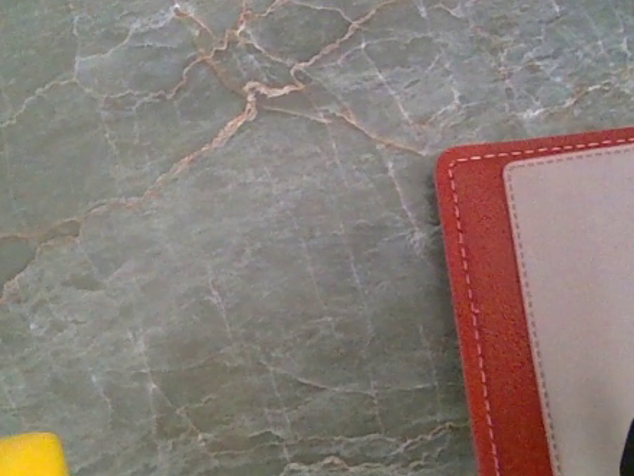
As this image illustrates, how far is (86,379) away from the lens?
5.56 inches

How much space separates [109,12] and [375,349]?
0.353 ft

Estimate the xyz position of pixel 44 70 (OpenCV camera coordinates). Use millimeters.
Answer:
(-70, -43, 147)

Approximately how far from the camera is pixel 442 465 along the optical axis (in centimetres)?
13.1

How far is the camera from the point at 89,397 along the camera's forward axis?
0.141m

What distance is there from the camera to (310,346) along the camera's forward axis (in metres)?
0.136

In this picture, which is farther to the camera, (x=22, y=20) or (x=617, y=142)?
(x=22, y=20)

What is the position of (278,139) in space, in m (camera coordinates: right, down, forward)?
(-0.009, -0.024, 0.139)

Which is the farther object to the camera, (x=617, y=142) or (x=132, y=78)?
(x=132, y=78)

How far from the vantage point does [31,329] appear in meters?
0.143

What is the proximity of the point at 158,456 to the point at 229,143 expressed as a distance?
3.06 inches

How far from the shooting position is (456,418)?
13.1cm

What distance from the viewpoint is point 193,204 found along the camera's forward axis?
0.141 metres

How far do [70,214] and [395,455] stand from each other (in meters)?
0.099

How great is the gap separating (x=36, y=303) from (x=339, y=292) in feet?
0.248

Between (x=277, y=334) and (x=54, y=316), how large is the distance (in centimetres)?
5.6

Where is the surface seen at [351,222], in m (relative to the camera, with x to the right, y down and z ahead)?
(0.008, -0.004, 0.136)

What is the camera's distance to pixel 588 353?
0.120 meters

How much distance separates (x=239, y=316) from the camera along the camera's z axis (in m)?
0.138

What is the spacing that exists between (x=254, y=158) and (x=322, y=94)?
0.023 m
